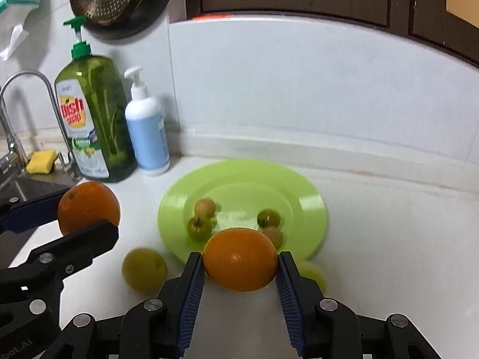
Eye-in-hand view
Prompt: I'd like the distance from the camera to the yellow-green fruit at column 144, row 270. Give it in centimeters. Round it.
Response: About 22 cm.

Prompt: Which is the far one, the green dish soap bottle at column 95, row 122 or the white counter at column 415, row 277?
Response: The farther one is the green dish soap bottle.

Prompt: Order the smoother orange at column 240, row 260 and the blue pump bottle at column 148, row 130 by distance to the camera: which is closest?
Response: The smoother orange, I think.

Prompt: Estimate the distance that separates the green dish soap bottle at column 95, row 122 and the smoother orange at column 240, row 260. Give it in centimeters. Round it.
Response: ~34 cm

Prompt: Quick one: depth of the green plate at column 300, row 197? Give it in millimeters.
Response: It's 336 mm away.

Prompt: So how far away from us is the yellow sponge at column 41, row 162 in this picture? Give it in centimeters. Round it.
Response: It's about 46 cm away.

